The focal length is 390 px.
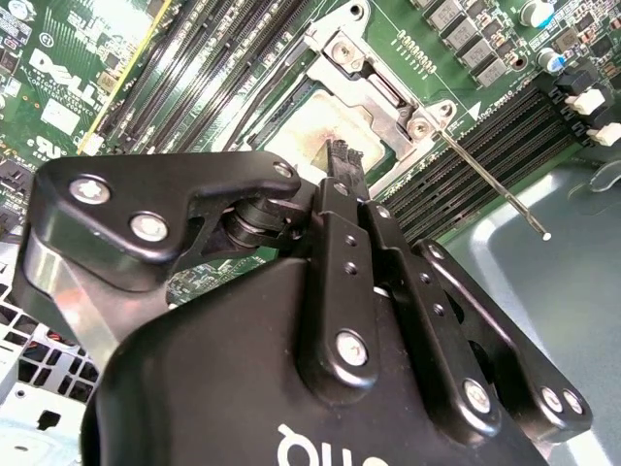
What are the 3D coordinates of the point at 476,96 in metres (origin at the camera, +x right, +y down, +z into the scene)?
(0.073, -0.058, 0.164)

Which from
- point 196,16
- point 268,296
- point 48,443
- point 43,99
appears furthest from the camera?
point 48,443

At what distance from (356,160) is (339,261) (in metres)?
0.079

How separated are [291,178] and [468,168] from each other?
104mm

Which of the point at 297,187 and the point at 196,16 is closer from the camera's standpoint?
the point at 297,187

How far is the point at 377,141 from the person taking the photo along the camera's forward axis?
0.170 m

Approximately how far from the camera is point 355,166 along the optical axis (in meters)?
0.155

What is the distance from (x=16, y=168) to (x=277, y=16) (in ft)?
0.469

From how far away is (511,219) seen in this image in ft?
0.649

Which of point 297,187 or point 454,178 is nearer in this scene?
point 297,187

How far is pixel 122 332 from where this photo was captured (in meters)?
0.066

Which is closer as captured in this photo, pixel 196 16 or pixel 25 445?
pixel 196 16

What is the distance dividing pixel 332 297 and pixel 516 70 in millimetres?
140

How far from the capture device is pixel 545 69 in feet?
0.499

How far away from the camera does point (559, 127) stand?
169 millimetres

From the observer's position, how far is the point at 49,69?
156 mm

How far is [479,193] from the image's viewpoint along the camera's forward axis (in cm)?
19.3

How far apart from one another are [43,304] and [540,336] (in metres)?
0.170

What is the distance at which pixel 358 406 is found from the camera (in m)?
0.066

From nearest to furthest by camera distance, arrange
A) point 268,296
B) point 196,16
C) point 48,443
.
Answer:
point 268,296, point 196,16, point 48,443

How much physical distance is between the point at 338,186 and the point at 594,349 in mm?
111

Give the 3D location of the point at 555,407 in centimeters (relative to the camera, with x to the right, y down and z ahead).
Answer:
(5.6, 4.0, 8.6)

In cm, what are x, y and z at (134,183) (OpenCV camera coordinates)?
(-3.6, -1.0, 8.0)
